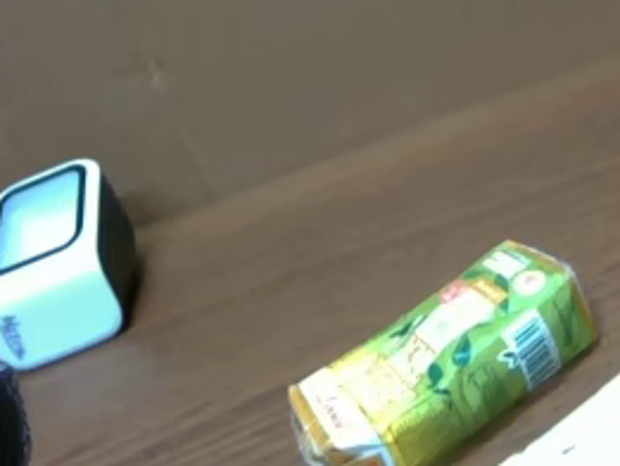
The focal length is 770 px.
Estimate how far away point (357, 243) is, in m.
0.51
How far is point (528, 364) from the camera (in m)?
0.33
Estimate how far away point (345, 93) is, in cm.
63.9
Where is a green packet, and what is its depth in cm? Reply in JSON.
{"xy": [409, 393], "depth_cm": 32.5}
